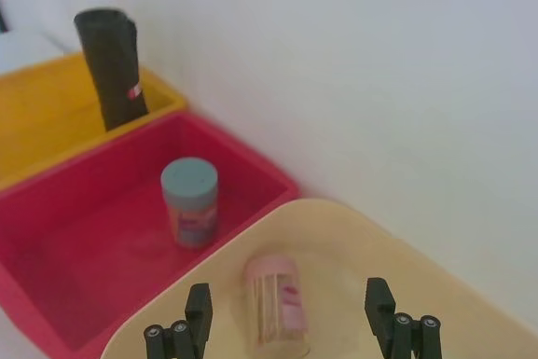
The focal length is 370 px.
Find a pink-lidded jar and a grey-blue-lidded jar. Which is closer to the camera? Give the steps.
Pink-lidded jar: pixel (277, 324), depth ≈ 28.5 cm
Grey-blue-lidded jar: pixel (188, 179), depth ≈ 31.8 cm
Depths: 28.5 < 31.8
Closer: pink-lidded jar
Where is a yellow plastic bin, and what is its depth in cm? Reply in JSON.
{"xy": [36, 114], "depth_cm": 45.4}
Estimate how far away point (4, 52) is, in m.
0.559
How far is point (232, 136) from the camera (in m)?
0.408
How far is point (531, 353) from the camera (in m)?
0.270
